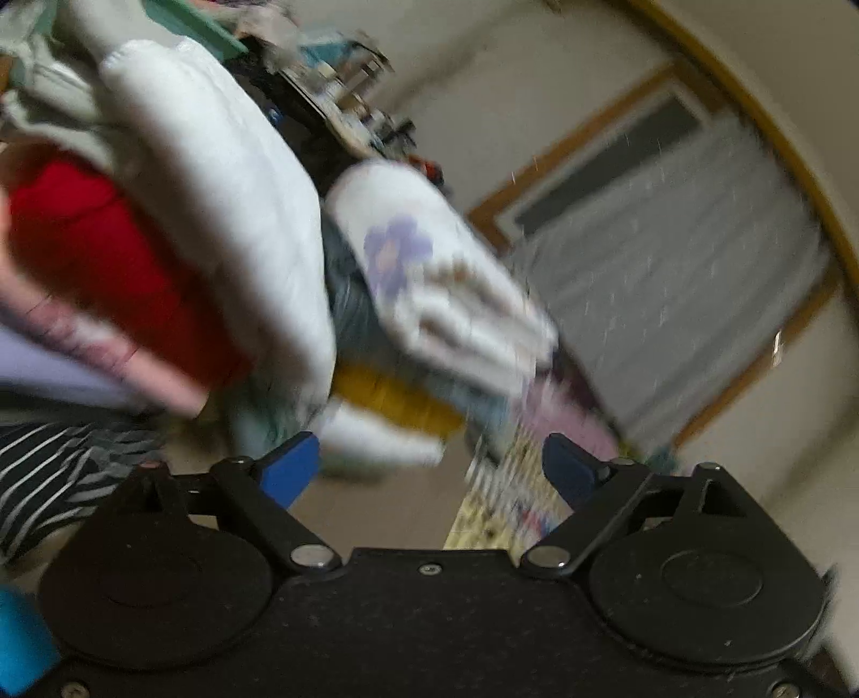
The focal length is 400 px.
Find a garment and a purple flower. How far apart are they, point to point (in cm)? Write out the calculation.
Garment: pixel (445, 299), depth ≈ 24.5 cm
Purple flower: pixel (395, 246), depth ≈ 23.1 cm
Difference in the image plane ≈ 4.3 cm
Depth difference = 24.5 - 23.1 = 1.4 cm
Total distance = √(difference in the image plane² + depth difference²) = √(4.3² + 1.4²) = 4.5 cm
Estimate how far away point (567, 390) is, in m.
1.810
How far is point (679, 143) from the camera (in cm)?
150.6
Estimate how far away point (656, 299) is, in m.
1.593
